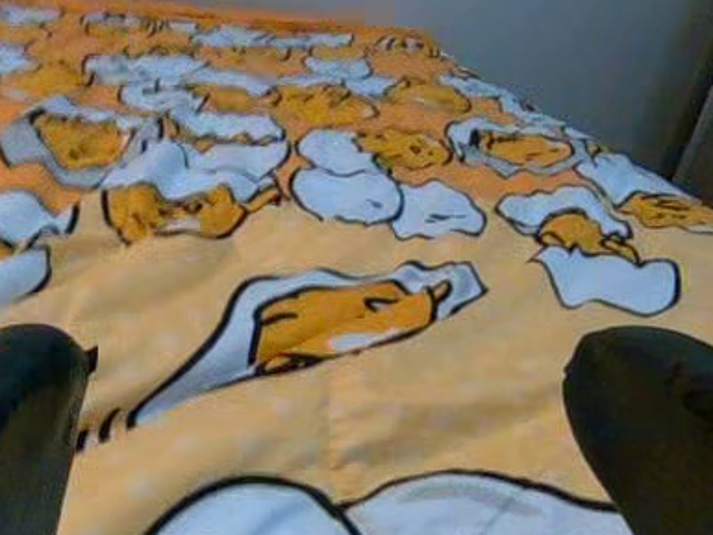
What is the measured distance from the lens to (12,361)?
0.269 ft

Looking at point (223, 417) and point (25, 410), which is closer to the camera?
point (25, 410)

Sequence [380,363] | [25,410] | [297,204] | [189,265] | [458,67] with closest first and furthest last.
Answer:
[25,410] → [380,363] → [189,265] → [297,204] → [458,67]

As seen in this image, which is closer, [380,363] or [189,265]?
[380,363]

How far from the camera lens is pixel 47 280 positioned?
17.94 inches

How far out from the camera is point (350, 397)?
412 mm

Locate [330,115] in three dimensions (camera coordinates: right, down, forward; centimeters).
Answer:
(-3.4, -18.4, 91.9)

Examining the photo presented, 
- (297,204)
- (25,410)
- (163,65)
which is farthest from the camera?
(163,65)

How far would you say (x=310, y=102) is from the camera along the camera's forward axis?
0.95 meters

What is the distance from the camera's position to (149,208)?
591mm

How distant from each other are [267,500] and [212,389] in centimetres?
7.9

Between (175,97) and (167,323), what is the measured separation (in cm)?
50.9

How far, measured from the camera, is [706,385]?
0.08 meters

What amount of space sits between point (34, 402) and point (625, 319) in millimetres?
525

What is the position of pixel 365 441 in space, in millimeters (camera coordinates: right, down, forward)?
(4, 91, 390)

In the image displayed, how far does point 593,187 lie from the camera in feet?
2.65

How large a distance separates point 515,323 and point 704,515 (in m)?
0.45

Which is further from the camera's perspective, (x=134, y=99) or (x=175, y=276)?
(x=134, y=99)

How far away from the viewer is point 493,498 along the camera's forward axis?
0.38m

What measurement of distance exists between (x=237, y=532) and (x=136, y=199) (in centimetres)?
34.6

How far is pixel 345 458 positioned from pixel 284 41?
994 millimetres

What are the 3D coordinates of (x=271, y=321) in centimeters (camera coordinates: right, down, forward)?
(-5.4, 3.4, 46.3)

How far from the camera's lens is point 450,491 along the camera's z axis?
38.0 cm
